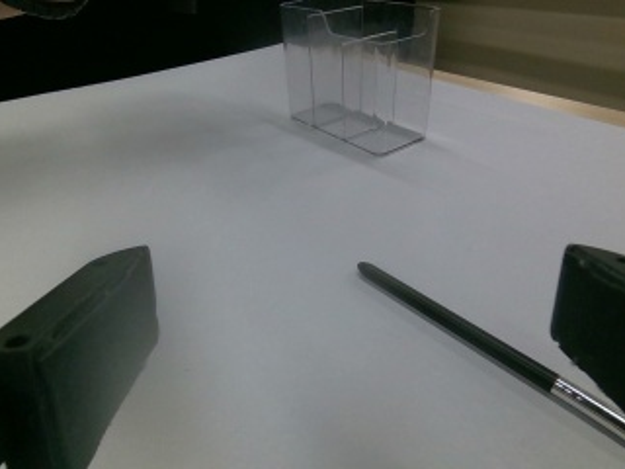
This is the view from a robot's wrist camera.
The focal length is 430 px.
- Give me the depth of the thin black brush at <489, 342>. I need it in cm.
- 17.5 cm
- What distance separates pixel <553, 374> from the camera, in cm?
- 16.2 cm
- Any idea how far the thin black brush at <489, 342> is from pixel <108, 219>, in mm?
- 242 mm
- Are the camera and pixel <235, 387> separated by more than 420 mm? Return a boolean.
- False
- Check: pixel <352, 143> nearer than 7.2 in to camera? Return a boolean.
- False
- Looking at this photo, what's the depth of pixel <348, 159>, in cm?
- 33.4 cm
